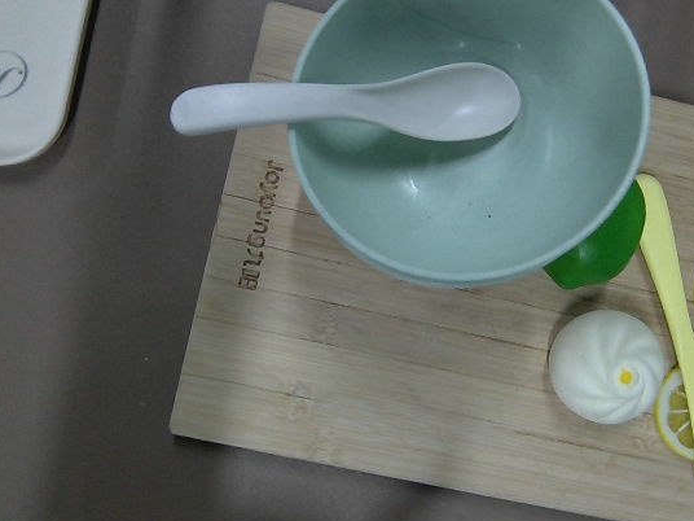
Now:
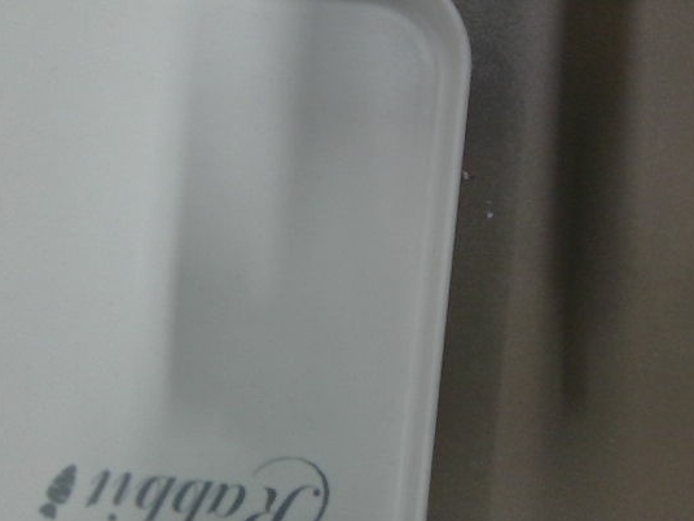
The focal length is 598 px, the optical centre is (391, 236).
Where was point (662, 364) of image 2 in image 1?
[229, 25]
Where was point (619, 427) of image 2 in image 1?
[200, 56]
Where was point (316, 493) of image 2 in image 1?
[20, 72]
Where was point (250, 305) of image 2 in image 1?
out of view
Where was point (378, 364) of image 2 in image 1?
[64, 6]
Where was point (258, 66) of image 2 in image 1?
out of view
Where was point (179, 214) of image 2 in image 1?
out of view
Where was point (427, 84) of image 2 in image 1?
out of view
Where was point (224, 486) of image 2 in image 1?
out of view
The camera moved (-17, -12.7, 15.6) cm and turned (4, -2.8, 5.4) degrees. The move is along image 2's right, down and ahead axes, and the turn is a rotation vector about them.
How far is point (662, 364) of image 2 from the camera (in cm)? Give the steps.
Match in image 1: (229, 25)
Lens distortion: small
Without the rotation = (229, 25) rotated by (-4, 2.8, -5.4) degrees = (246, 87)
Shift in x = 246 - 662 = -416 px
Pixels from centre = 246 - 391 = -145 px
Depth = (focal length * move right - pixels from centre * move ahead) / shift = (598 * (-17) - (-145) * 15.6) / (-416) = (-10166 - (-2262)) / (-416) = -7904 / (-416) = 19.0 cm
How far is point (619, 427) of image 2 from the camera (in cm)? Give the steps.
Match in image 1: (200, 56)
Lens distortion: small
Without the rotation = (200, 56) rotated by (-4, 2.8, -5.4) degrees = (221, 120)
Shift in x = 221 - 619 = -398 px
Pixels from centre = 221 - 391 = -170 px
Depth = (focal length * move right - pixels from centre * move ahead) / shift = (598 * (-17) - (-170) * 15.6) / (-398) = (-10166 - (-2652)) / (-398) = -7514 / (-398) = 18.9 cm
